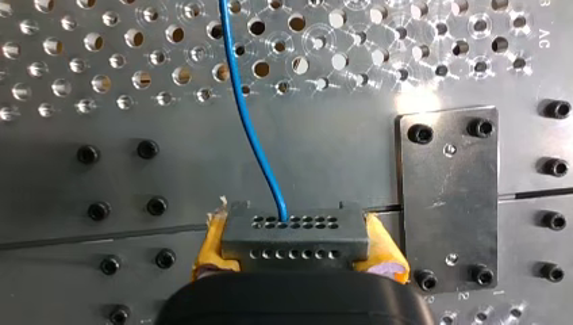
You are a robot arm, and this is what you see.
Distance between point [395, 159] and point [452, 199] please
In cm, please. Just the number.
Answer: 3.7
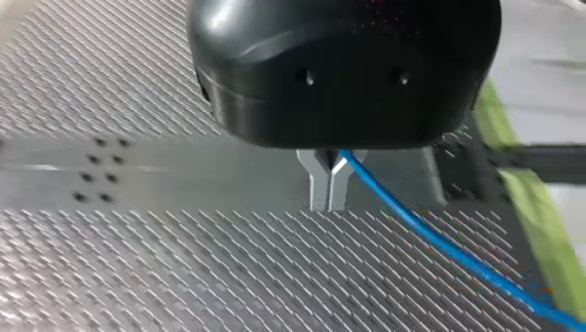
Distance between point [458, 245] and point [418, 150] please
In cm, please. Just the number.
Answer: 15.0
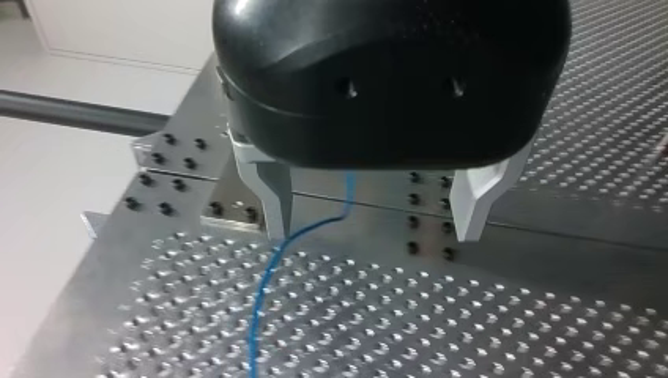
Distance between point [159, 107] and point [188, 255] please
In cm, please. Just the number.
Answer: 135.7
